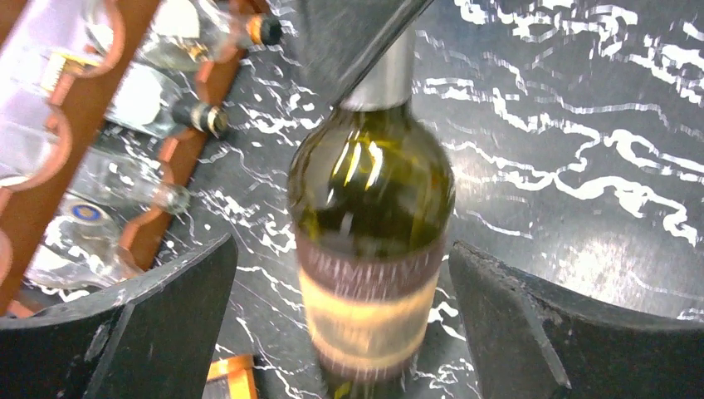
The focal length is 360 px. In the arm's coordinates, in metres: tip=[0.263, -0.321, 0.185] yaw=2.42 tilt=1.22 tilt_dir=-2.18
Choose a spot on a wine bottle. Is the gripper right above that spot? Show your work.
Wine bottle: at (370, 174)
Going straight down, the gripper lands at: (339, 245)
Error right in the image ≈ 0.019 m
Error up in the image ≈ 0.021 m
Image right, in the arm's axes = (cos(yaw), sin(yaw)) = (cos(2.42), sin(2.42)) = (-0.751, 0.661)
Image up, in the arm's axes = (-sin(yaw), cos(yaw)) = (-0.661, -0.751)
Move = error right × image right + error up × image up = 0.019 × (-0.751, 0.661) + 0.021 × (-0.661, -0.751) = (-0.028, -0.003) m
New position = tip + move = (0.263, -0.321) + (-0.028, -0.003) = (0.235, -0.324) m
Length of the move = √((-0.028)² + (-0.003)²) = 0.028 m
Lined up (within 0.02 m)? 0.028 ≥ 0.02, so no
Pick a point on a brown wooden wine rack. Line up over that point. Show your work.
Brown wooden wine rack: at (81, 96)
Going straight down, the gripper lands at: (339, 245)
Error right in the image ≈ -0.222 m
Error up in the image ≈ 0.137 m
Image right, in the arm's axes = (cos(yaw), sin(yaw)) = (cos(2.42), sin(2.42)) = (-0.751, 0.661)
Image up, in the arm's axes = (-sin(yaw), cos(yaw)) = (-0.661, -0.751)
Move = error right × image right + error up × image up = -0.222 × (-0.751, 0.661) + 0.137 × (-0.661, -0.751) = (0.076, -0.250) m
New position = tip + move = (0.263, -0.321) + (0.076, -0.250) = (0.339, -0.571) m
Length of the move = √(0.076² + (-0.250)²) = 0.261 m
Lined up to begin with (within 0.02 m)? 0.261 ≥ 0.02, so no
